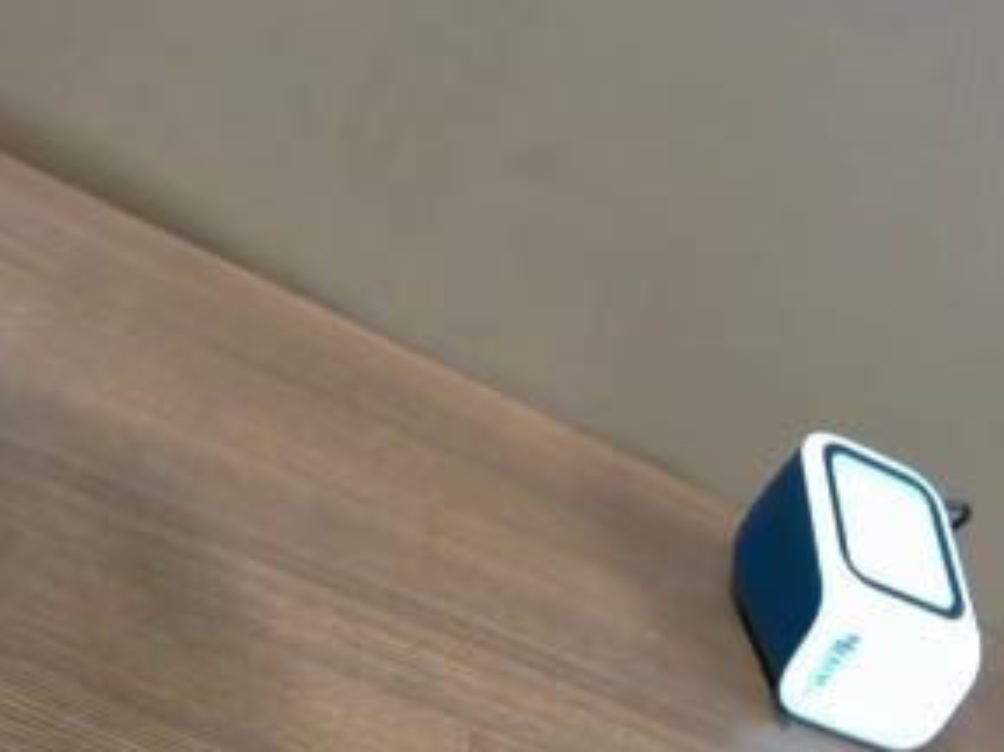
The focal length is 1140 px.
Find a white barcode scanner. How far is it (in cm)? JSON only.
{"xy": [851, 596], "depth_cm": 48.0}
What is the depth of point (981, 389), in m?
0.621
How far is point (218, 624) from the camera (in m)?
0.374
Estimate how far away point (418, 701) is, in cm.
39.0
